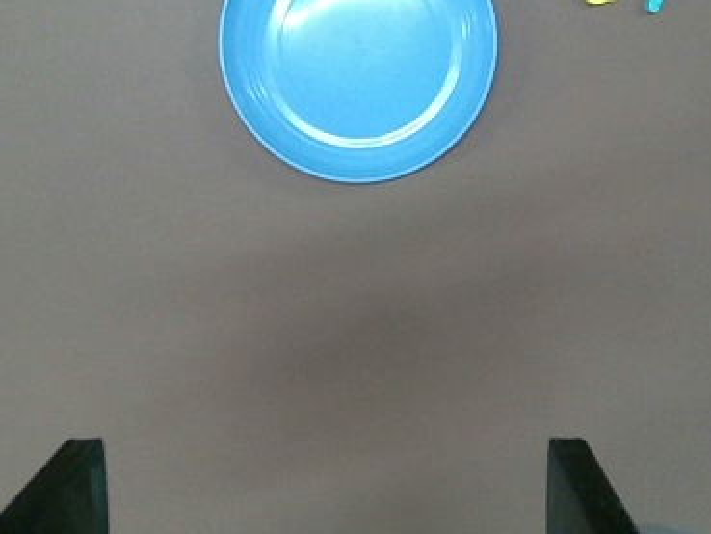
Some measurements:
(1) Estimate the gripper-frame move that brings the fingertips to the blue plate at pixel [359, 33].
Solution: left by 3 mm, then up by 129 mm, then forward by 393 mm
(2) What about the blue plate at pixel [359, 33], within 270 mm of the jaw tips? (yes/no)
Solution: no
